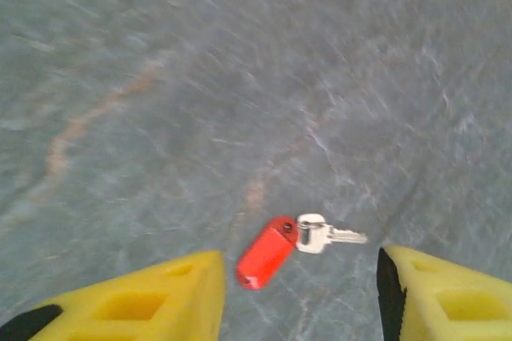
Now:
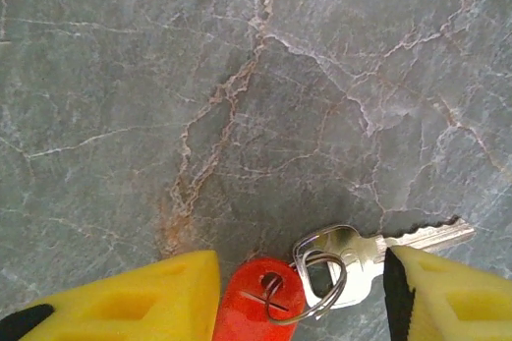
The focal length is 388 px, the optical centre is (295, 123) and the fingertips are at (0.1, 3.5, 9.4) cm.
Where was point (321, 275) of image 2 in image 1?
[304, 235]
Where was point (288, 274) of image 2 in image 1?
[294, 226]
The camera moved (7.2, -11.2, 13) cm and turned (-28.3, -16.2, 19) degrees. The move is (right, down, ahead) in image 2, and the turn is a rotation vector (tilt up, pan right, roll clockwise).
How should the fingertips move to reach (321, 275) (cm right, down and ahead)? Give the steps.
Match in image 1: (304, 235)
Lens distortion: small
Without the rotation = (304, 235) rotated by (28.3, 16.2, -19) degrees = (422, 13)
Parallax in y = 13 - 275 = -262 px
Pixels from centre = 13 - 123 = -110 px
Depth = (focal length * move down - pixels from centre * move ahead) / parallax = (388 * (-11.2) - (-110) * 13) / (-262) = (-4345.6 - (-1430)) / (-262) = -2915.6 / (-262) = 11.1 cm
Right of the camera = (x - centre x) * depth / focal length = (321 - 295) * 11.1 / 388 = 0.7 cm
Down from the camera = (y - centre y) * depth / focal length = (275 - 123) * 11.1 / 388 = 4.3 cm
From the fingertips = (right, down, depth) - fingertips = (0.7, 4.3, 11.1) - (0.1, 3.5, 9.4) = (0.6, 0.8, 1.7) cm
If I closed now, would that point be between the fingertips? maybe
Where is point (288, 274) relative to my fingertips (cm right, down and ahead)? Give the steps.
Match in image 1: (294, 226)
Lens distortion: small
Without the rotation = (294, 226) rotated by (28.3, 16.2, -19) degrees = (409, 8)
Parallax in y = 8 - 274 = -266 px
Pixels from centre = 8 - 123 = -115 px
Depth = (focal length * move down - pixels from centre * move ahead) / parallax = (388 * (-11.2) - (-115) * 13) / (-266) = (-4345.6 - (-1495)) / (-266) = -2850.6 / (-266) = 10.7 cm
Right of the camera = (x - centre x) * depth / focal length = (288 - 295) * 10.7 / 388 = -0.2 cm
Down from the camera = (y - centre y) * depth / focal length = (274 - 123) * 10.7 / 388 = 4.2 cm
From the fingertips = (right, down, depth) - fingertips = (-0.2, 4.2, 10.7) - (0.1, 3.5, 9.4) = (-0.3, 0.7, 1.3) cm
If I closed now, would that point be between the fingertips? maybe
